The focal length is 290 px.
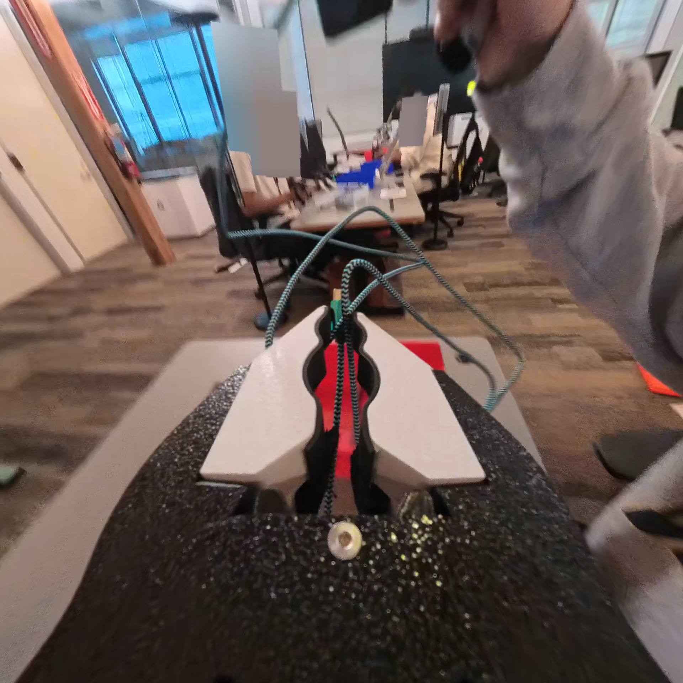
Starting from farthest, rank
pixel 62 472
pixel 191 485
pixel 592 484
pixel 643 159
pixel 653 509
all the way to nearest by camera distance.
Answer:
pixel 62 472, pixel 592 484, pixel 653 509, pixel 643 159, pixel 191 485

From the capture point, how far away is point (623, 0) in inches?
160.92

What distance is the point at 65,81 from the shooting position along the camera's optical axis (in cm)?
233.8

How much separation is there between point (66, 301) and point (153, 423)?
333.2 centimetres

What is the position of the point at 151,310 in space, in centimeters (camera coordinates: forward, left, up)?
(249.7, 165.4, 27.4)

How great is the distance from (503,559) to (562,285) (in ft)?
8.540

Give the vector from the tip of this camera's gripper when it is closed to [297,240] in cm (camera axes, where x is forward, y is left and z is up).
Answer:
(180.4, 29.8, 67.5)

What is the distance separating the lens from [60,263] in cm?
344.8

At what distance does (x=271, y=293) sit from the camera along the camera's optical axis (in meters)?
2.495

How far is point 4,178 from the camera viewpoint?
290.6 centimetres

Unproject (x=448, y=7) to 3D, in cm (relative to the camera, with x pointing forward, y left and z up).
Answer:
(21.5, -8.1, 25.1)

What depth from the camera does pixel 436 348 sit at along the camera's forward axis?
0.517 metres

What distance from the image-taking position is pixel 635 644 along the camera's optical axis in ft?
0.138

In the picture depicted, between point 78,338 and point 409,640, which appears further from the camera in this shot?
point 78,338

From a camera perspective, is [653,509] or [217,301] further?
[217,301]

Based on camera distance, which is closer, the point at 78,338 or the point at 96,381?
the point at 96,381

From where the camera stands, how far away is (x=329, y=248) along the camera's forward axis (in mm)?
1977

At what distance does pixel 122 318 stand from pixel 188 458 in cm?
300.2

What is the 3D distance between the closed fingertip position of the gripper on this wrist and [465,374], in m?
0.493

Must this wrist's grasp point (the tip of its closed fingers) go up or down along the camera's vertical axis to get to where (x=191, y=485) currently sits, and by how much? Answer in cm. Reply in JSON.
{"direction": "down", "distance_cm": 4.6}

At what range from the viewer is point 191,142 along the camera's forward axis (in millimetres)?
4325

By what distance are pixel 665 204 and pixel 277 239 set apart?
6.428ft

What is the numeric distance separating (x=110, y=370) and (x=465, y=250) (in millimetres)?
3023

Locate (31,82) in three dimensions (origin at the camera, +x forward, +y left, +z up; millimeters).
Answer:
(3199, 3461, 2893)

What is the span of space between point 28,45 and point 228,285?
143.56 inches

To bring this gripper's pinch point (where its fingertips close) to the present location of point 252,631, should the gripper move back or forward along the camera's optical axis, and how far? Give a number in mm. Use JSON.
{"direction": "back", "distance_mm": 112}

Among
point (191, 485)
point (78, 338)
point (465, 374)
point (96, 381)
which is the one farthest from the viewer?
point (78, 338)
